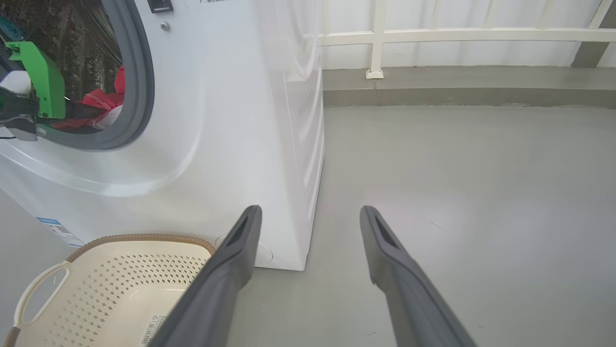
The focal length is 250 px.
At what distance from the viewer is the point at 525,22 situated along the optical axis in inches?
33.68

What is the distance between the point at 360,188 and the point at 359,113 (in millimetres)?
389

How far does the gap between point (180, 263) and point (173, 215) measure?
0.110 meters

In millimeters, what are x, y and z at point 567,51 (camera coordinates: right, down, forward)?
(1000, -468, 920)

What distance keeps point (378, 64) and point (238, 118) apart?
87.5 cm

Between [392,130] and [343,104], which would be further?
[343,104]

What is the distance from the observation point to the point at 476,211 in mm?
558

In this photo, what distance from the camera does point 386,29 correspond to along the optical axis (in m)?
0.927

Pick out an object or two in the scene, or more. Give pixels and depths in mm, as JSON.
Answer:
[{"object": "pale railing", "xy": [460, 35], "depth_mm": 863}]

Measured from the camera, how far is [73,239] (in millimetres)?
518

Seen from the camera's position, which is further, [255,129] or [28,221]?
[28,221]

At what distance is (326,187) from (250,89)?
0.452m

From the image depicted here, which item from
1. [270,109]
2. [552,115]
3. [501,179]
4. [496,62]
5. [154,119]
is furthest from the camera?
[496,62]

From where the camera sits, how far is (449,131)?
2.603ft

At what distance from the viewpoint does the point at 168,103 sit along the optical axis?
0.892 feet

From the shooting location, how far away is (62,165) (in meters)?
0.372

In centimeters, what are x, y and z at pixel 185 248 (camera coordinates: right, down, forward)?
(-20.7, 12.6, 41.0)
